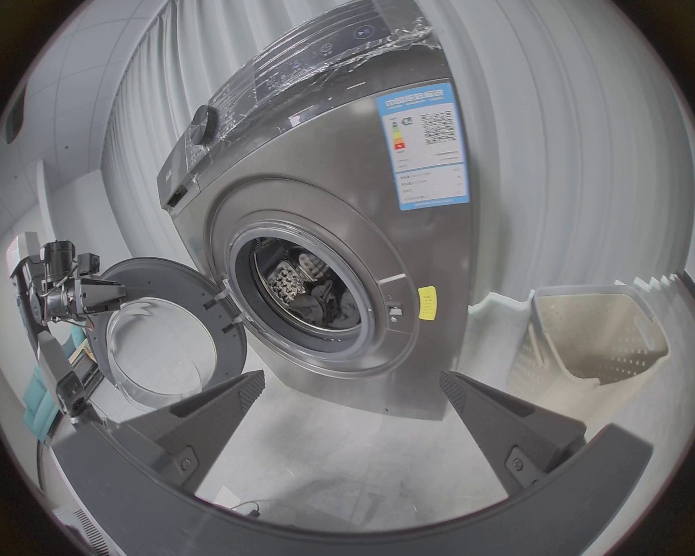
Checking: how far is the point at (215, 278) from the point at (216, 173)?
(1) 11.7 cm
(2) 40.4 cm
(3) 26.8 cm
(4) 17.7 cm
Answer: 3
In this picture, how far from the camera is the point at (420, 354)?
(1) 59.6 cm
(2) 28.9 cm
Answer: 2
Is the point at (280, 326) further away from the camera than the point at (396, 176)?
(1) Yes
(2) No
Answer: 1
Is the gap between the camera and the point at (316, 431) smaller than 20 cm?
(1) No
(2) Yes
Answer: 1
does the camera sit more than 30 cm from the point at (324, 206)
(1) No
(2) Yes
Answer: 1
